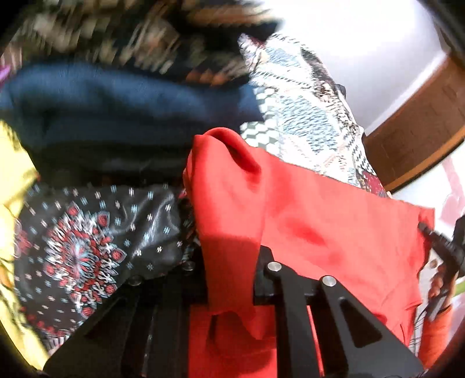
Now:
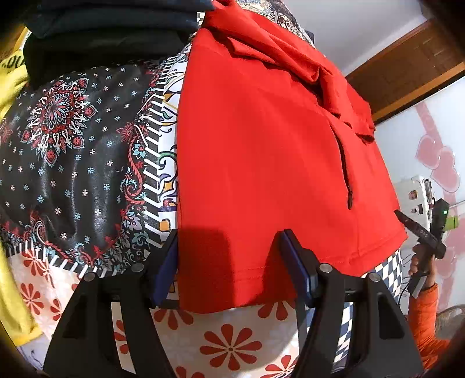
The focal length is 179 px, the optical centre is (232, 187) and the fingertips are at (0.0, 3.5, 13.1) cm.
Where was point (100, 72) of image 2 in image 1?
[122, 198]
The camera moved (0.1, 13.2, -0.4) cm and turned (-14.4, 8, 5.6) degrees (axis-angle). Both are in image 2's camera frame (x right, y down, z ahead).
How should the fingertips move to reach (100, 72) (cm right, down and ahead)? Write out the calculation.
In image 1: (122, 198)
Lens distortion: too large to triangulate
Depth ≈ 13.7 cm
Right of the camera ≈ -16.2 cm
Down from the camera ≈ -14.0 cm
Offset = (right, down, depth) - fingertips = (-16.2, -14.0, 13.7) - (0.0, 3.5, 13.1) = (-16.2, -17.5, 0.6) cm
Would closing now pinch that exact spot? no
